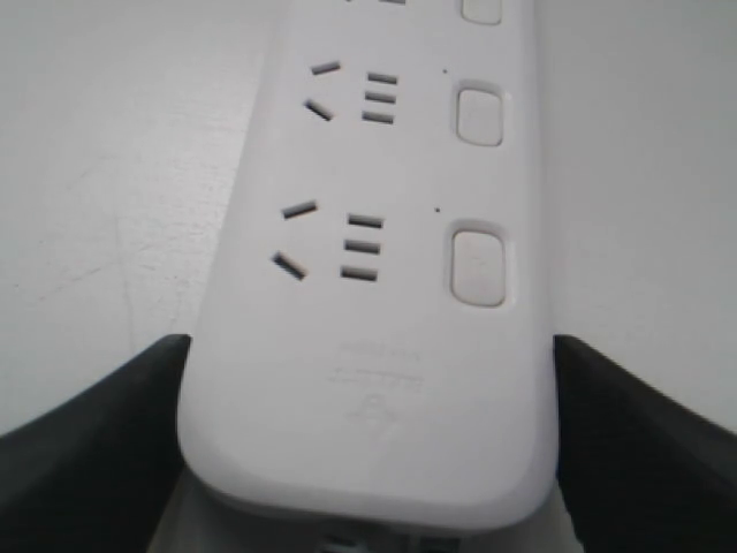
Question: in the picture how much farther away the point at x=80, y=153 is than the point at x=395, y=270
Options: 1.9 centimetres | 3.8 centimetres
Answer: 3.8 centimetres

Question: What distance separates the point at x=599, y=69 from the camera?
Options: 19.3 centimetres | 30.7 centimetres
Answer: 19.3 centimetres

Question: Distance to the point at x=212, y=82 exceeds distance to the point at x=385, y=351 by how much?
Options: 6.3 centimetres | 2.9 centimetres
Answer: 6.3 centimetres

Question: Is it the case that the point at x=103, y=525 is closer to the camera than the point at x=390, y=259?
Options: No | Yes
Answer: Yes

